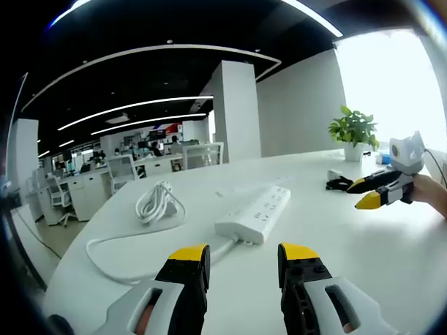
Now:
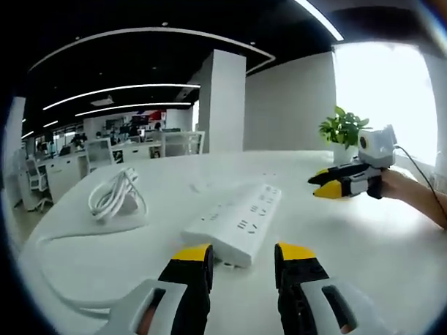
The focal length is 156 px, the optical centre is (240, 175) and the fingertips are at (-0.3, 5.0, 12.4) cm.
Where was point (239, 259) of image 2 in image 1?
[256, 238]
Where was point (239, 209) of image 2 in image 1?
[256, 205]
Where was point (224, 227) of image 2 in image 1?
[245, 218]
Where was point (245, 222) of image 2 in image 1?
[260, 214]
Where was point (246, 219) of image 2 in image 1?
[260, 212]
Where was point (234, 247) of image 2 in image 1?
[252, 229]
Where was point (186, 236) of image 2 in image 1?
[218, 226]
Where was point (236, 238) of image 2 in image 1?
[253, 224]
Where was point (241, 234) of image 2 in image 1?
[256, 221]
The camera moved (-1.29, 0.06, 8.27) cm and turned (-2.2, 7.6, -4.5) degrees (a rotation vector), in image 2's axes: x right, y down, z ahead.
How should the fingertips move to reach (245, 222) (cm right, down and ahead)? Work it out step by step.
Same point in image 1: (260, 214)
Lens distortion: small
With the camera's turn undone = (260, 214) rotated by (2.2, -7.6, 4.5) degrees = (236, 208)
Shift in y = 208 - 222 = -14 px
Pixels from centre = 208 - 175 = 33 px
Depth = (focal length · move down - pixels from centre · move ahead) / shift = (156 · 0.06 - 33 · 8.27) / (-14) = (9.36 - 272.91) / (-14) = -263.55 / (-14) = 18.8 cm
Right of the camera ≈ 0.6 cm
Down from the camera ≈ 5.9 cm
From the fingertips = (right, down, depth) - fingertips = (0.6, 5.9, 18.8) - (-0.3, 5.0, 12.4) = (0.9, 0.9, 6.4) cm
Would the fingertips close on that exact spot? no
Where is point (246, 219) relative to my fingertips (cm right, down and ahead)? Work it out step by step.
Same point in image 1: (260, 212)
Lens distortion: small
With the camera's turn undone = (260, 212) rotated by (2.2, -7.6, 4.5) degrees = (236, 206)
Shift in y = 206 - 219 = -13 px
Pixels from centre = 206 - 175 = 31 px
Depth = (focal length · move down - pixels from centre · move ahead) / shift = (156 · 0.06 - 31 · 8.27) / (-13) = (9.36 - 256.37) / (-13) = -247.01 / (-13) = 19.0 cm
Right of the camera ≈ 0.7 cm
Down from the camera ≈ 5.6 cm
From the fingertips = (right, down, depth) - fingertips = (0.7, 5.6, 19.0) - (-0.3, 5.0, 12.4) = (1.0, 0.6, 6.6) cm
Would the fingertips close on that exact spot? no
